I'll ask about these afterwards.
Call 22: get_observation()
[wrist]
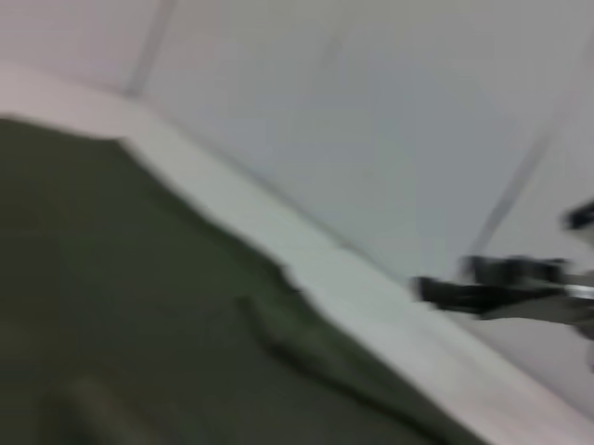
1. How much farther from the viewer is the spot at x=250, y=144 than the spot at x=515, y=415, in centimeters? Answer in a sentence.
From the viewpoint, the spot at x=250, y=144 is farther than the spot at x=515, y=415 by approximately 46.1 centimeters.
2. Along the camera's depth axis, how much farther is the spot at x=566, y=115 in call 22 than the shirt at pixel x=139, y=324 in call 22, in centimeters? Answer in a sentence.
Relative to the camera, the spot at x=566, y=115 in call 22 is deeper than the shirt at pixel x=139, y=324 in call 22 by 42.3 centimeters.
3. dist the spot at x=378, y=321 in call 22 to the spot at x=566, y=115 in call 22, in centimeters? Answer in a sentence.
A straight line from the spot at x=378, y=321 in call 22 to the spot at x=566, y=115 in call 22 would be 43.1 centimeters long.
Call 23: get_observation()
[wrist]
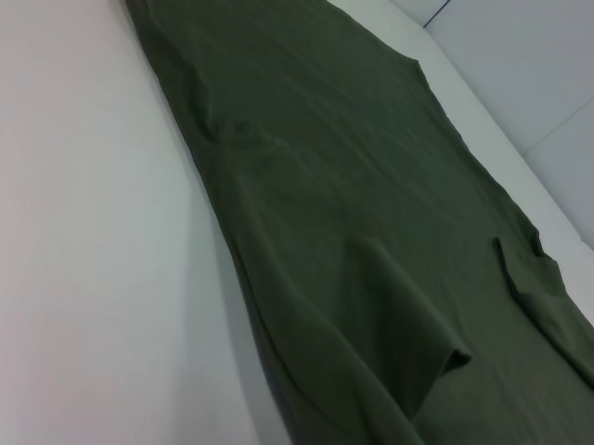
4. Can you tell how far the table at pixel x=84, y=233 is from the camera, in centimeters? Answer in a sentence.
The distance between the lens and the table at pixel x=84, y=233 is 21.8 centimeters.
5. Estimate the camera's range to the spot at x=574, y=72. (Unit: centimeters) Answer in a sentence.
The distance between the lens and the spot at x=574, y=72 is 100.3 centimeters.
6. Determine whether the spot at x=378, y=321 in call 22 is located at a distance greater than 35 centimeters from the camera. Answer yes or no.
yes
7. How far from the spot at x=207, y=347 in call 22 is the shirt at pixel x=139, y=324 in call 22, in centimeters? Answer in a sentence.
The Euclidean distance from the shirt at pixel x=139, y=324 in call 22 to the spot at x=207, y=347 in call 22 measures 5.3 centimeters.
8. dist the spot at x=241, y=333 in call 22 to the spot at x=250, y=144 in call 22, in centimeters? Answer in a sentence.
The spot at x=250, y=144 in call 22 lies at a distance from the spot at x=241, y=333 in call 22 of about 67.7 centimeters.
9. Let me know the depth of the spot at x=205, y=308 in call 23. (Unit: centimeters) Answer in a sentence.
The spot at x=205, y=308 in call 23 sits 23.5 centimeters from the camera.
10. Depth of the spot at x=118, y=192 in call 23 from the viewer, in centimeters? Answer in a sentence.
The photo places the spot at x=118, y=192 in call 23 at a depth of 24.5 centimeters.
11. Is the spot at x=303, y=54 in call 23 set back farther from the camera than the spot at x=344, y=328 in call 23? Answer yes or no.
yes
